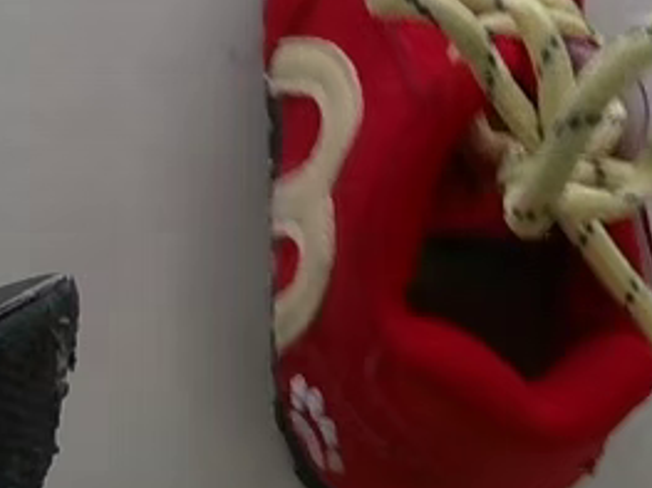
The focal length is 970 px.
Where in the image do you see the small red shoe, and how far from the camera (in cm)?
(447, 169), 15.4 centimeters
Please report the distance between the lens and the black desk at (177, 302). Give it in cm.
No black desk in view, so I can't say.
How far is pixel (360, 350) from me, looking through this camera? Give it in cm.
15.1 centimeters
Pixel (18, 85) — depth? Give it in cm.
20.3 centimeters
